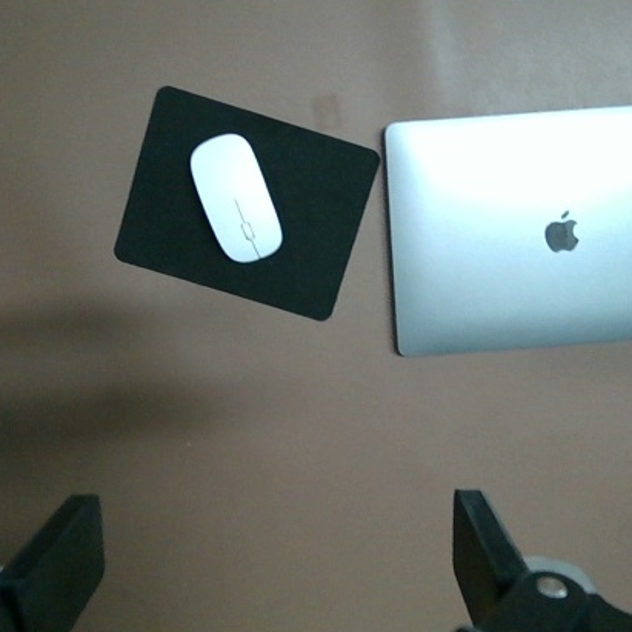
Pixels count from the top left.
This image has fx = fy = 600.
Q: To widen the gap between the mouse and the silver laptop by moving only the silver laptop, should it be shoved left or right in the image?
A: right
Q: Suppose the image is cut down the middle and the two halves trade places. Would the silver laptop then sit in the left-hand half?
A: yes
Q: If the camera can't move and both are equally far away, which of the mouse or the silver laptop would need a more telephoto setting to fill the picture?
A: the mouse
